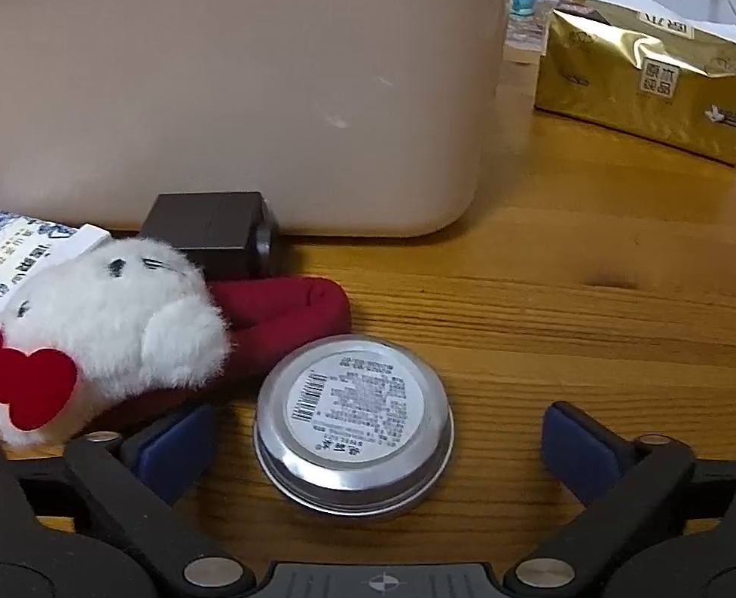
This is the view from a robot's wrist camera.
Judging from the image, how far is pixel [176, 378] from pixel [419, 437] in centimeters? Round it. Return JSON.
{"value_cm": 6}

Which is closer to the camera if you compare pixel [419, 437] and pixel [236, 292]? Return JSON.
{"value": "pixel [419, 437]"}

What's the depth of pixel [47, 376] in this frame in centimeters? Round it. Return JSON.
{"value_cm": 12}

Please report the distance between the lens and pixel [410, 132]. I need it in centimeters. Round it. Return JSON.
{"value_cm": 18}

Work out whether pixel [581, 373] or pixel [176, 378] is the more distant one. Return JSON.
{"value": "pixel [581, 373]"}

